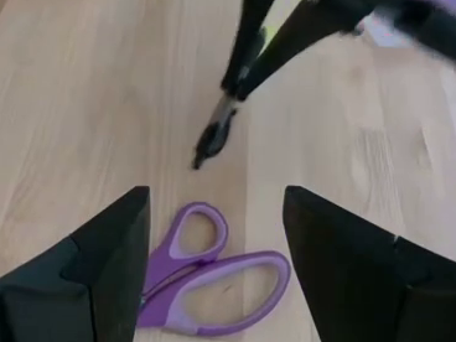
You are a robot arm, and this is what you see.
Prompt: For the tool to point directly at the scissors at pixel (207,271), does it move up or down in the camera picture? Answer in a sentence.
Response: Going by the hand-eye camera, the hand must shift toward the scissors at pixel (207,271) down.

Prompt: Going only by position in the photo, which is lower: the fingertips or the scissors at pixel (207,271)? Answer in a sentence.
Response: The scissors at pixel (207,271) is lower in the photo.

